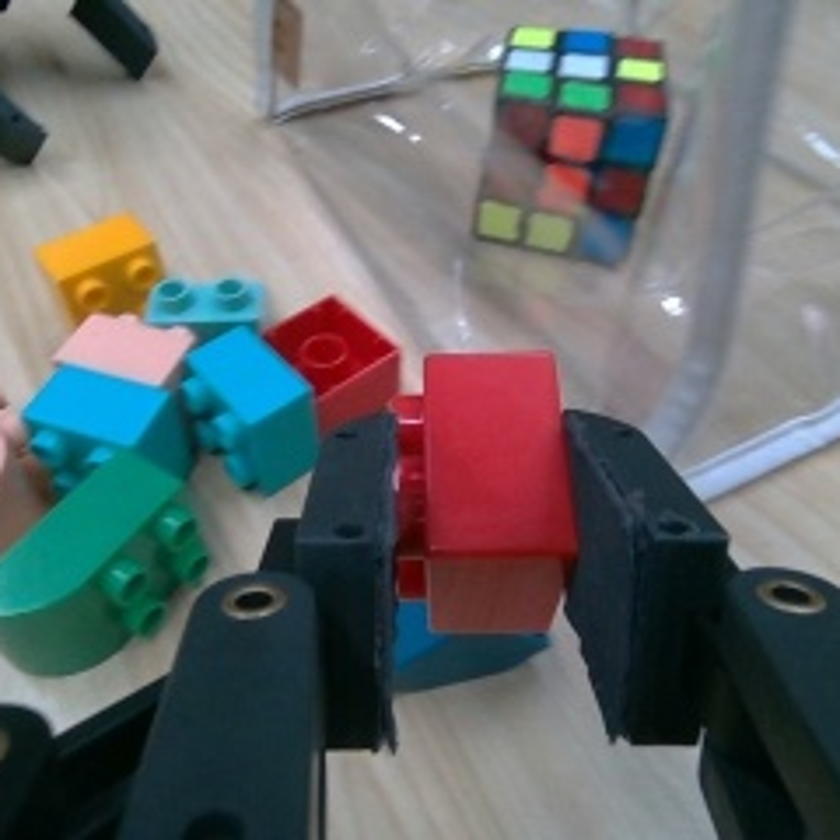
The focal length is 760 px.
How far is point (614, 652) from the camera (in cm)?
8.1
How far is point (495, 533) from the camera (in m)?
0.093
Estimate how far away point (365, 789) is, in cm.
16.1
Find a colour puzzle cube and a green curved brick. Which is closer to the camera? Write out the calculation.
Colour puzzle cube: pixel (582, 78), depth ≈ 24.7 cm
Green curved brick: pixel (68, 596), depth ≈ 15.5 cm
Compare the depths: 15.5 < 24.7
Closer: green curved brick
